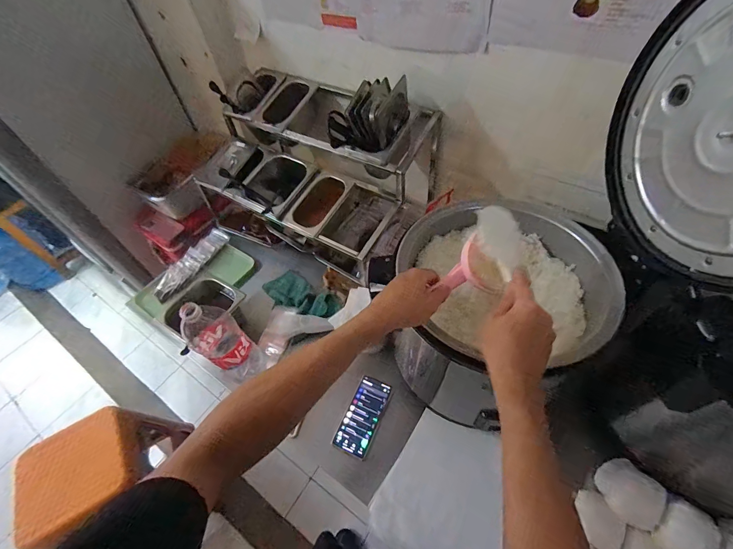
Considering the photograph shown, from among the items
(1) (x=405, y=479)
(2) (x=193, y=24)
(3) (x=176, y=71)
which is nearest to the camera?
(1) (x=405, y=479)

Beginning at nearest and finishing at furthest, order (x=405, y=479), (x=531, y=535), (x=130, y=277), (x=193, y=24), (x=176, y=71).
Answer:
(x=531, y=535)
(x=405, y=479)
(x=193, y=24)
(x=176, y=71)
(x=130, y=277)

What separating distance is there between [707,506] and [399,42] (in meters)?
1.02

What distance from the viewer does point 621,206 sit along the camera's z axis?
0.58 m

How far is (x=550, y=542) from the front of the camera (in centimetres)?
30.7

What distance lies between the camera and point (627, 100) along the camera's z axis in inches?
21.47

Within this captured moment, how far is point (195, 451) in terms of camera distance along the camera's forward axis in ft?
1.15

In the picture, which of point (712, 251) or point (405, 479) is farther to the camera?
point (405, 479)

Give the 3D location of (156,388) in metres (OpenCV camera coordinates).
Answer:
(-1.067, 0.581, 1.739)

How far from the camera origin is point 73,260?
216.2 cm

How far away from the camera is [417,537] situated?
0.62 m

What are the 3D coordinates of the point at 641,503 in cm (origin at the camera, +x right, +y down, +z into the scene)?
(46.9, 39.0, 58.2)

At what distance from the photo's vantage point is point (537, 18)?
0.56 meters

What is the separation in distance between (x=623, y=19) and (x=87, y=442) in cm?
162.4

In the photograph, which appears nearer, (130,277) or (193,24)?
(193,24)

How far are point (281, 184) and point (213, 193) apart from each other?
284mm

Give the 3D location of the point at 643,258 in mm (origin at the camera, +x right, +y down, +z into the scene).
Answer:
(437, -25, 540)

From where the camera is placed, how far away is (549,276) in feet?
2.15

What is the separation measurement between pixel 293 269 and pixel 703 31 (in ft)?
2.94

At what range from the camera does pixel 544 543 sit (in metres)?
0.31

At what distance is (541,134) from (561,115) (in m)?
0.06

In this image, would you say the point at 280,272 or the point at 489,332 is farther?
the point at 280,272

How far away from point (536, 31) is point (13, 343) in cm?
278.7
